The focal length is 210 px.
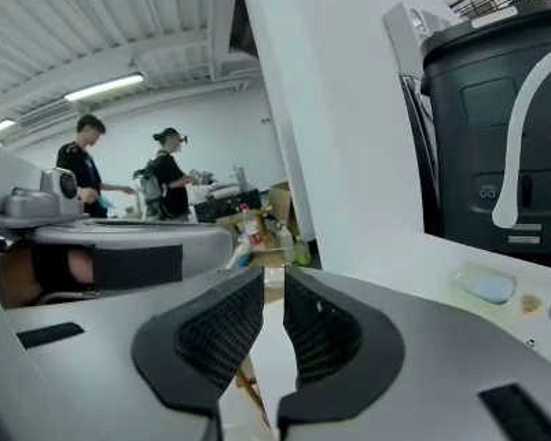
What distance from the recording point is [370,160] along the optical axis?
41.3 centimetres

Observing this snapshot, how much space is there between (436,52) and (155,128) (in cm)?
405.6

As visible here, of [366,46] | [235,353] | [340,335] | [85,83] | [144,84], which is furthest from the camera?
[144,84]

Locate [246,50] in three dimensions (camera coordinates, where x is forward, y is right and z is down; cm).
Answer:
(217.4, -38.9, -227.7)

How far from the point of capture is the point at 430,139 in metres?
0.831

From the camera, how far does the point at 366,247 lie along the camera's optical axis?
0.464 metres

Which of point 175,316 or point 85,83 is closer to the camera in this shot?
point 175,316

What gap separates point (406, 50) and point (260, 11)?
125.0cm

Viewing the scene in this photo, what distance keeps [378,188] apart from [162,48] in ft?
9.428

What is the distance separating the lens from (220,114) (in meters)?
3.402

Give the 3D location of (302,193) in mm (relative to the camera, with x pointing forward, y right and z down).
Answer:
(1404, 188, -183)

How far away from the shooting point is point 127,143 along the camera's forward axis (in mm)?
3125

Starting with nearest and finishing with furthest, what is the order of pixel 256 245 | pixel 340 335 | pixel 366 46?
pixel 340 335 → pixel 366 46 → pixel 256 245

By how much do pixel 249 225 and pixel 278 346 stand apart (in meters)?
0.669

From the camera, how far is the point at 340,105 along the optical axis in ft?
1.194

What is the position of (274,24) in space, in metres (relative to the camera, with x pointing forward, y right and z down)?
(0.399, 0.000, -0.522)

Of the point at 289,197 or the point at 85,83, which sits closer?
the point at 289,197

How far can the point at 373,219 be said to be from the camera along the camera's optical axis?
1.477 ft

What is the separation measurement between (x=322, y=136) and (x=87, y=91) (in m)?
3.343

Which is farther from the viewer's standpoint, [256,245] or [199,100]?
[199,100]

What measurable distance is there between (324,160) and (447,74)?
1.569 feet

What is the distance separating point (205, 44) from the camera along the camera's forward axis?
191.4cm

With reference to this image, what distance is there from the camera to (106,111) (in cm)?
279.1
